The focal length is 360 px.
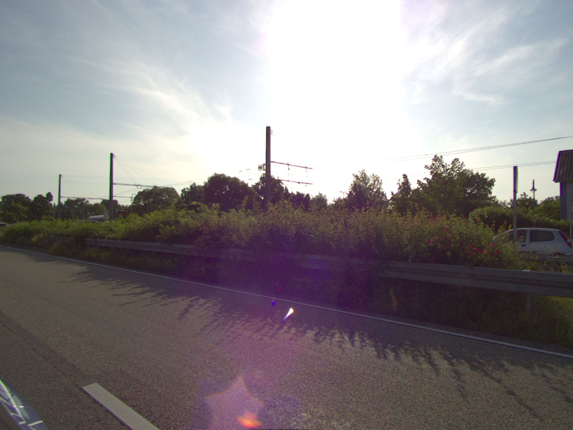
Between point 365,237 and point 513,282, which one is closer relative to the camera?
point 513,282

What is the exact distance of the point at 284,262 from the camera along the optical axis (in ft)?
24.9

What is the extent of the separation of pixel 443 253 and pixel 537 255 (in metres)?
3.00

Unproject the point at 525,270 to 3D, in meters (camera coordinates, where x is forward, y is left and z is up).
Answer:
(5.84, -3.94, -0.88)

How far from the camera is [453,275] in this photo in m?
5.57

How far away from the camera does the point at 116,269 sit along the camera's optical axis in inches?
438

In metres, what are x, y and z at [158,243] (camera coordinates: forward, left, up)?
(11.53, 4.10, -0.87)

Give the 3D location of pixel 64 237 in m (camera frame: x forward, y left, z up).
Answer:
(17.14, 10.55, -1.06)

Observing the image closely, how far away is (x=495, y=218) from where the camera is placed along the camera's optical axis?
99.2ft

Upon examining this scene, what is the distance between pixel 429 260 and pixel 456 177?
163ft

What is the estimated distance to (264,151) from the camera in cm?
3114

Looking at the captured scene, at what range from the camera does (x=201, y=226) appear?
34.7 feet

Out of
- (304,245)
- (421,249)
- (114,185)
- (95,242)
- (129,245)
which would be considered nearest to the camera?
(421,249)

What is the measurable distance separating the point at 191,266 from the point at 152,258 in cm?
202

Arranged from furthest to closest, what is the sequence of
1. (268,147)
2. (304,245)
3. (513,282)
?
1. (268,147)
2. (304,245)
3. (513,282)

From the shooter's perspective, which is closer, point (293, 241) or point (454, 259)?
point (454, 259)

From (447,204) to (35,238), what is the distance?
46.2 metres

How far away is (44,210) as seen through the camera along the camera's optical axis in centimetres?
6849

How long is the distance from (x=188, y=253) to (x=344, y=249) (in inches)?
211

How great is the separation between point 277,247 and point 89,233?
11284mm

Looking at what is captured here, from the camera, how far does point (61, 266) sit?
475 inches

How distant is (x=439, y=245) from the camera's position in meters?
5.89
